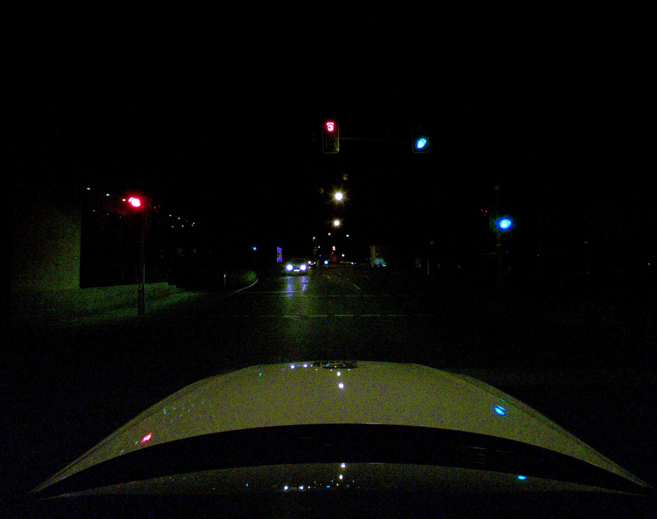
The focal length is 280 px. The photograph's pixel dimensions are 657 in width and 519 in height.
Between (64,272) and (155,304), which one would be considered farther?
(155,304)

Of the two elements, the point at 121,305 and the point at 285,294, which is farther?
the point at 285,294

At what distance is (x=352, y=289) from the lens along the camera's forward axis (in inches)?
527

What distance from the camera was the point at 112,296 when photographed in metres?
8.46

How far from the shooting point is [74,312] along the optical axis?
23.7ft

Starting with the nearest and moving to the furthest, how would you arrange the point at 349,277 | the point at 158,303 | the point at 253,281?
the point at 158,303 → the point at 253,281 → the point at 349,277

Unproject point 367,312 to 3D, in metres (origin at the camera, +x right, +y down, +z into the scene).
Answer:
(1.12, 1.47, 7.83)

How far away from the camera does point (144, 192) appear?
365 inches

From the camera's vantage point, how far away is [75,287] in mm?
7267

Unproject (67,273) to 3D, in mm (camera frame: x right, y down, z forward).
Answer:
(-6610, 357, 7075)

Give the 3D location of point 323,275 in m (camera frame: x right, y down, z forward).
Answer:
(-0.45, 1.39, 24.90)

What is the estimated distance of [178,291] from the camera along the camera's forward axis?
11845mm

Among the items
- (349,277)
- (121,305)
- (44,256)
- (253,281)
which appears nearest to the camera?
(44,256)

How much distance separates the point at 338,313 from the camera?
24.8ft

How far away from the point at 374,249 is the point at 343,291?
20148mm

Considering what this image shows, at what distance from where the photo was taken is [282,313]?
25.3ft

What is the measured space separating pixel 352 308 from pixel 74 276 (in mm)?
7465

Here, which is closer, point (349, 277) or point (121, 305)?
point (121, 305)

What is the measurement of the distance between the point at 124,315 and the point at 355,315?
20.3 feet

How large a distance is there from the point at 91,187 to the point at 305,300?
6.72m

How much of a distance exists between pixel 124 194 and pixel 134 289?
3.57m

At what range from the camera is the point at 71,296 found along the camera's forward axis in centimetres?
718

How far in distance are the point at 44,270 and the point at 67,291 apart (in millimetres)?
785
